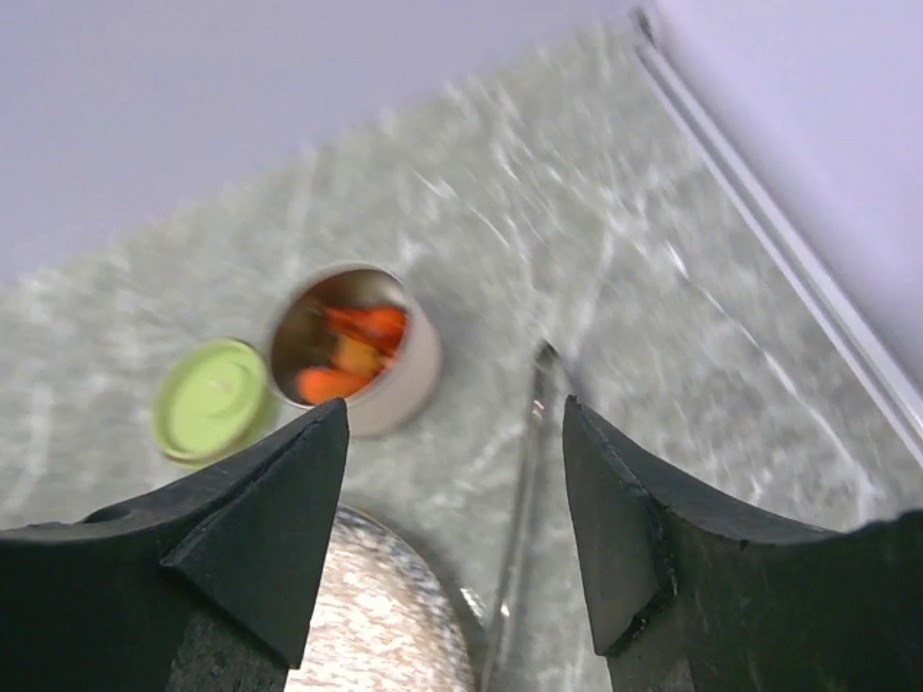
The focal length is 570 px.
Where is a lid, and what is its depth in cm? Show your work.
Pixel: (209, 400)
Edges: (163, 450), (254, 351)
Apparent size = √((254 − 163)² + (450 − 351)²) = 134 px
True size ≈ 10.6 cm
Distance from the camera = focal length × true size ÷ apparent size = 570 × 10.6 ÷ 134 = 45.1 cm
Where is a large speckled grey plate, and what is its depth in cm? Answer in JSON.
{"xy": [385, 633], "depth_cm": 34.4}
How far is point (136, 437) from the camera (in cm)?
48.5
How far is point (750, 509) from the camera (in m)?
0.079
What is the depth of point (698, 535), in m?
0.062
